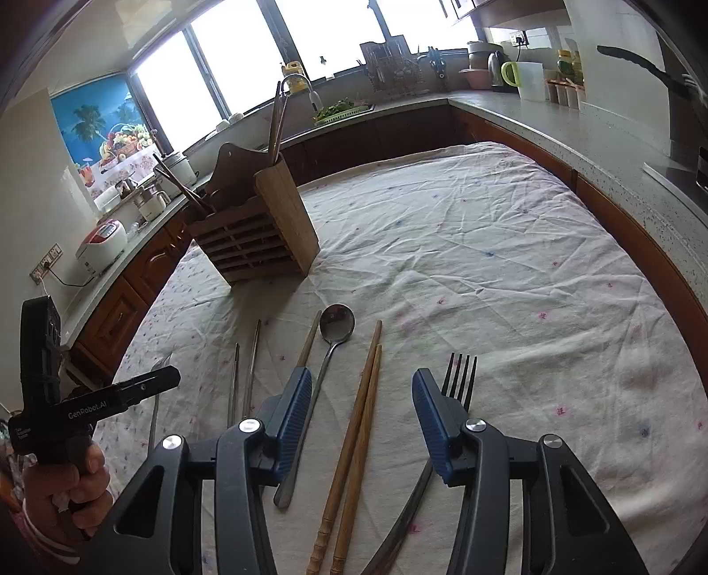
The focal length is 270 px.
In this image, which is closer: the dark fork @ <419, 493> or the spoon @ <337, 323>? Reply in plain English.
When the dark fork @ <419, 493> and the spoon @ <337, 323> are compared by distance to the camera, the closer is the dark fork.
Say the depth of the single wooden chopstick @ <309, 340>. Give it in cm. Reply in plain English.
The camera sees the single wooden chopstick @ <309, 340> at a depth of 25.0 centimetres.
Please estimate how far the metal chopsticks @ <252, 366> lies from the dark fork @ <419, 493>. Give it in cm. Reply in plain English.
The distance of the metal chopsticks @ <252, 366> from the dark fork @ <419, 493> is about 19.1 centimetres.
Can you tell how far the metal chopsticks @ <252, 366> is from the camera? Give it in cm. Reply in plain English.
The metal chopsticks @ <252, 366> appears at a camera distance of 25.0 centimetres.
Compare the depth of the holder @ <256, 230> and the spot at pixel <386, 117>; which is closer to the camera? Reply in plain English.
Measured from the camera, the closer of the holder @ <256, 230> and the spot at pixel <386, 117> is the holder @ <256, 230>.
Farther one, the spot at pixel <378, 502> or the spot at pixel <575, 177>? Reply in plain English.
Checking the spot at pixel <378, 502> against the spot at pixel <575, 177>, the farther from the camera turns out to be the spot at pixel <575, 177>.
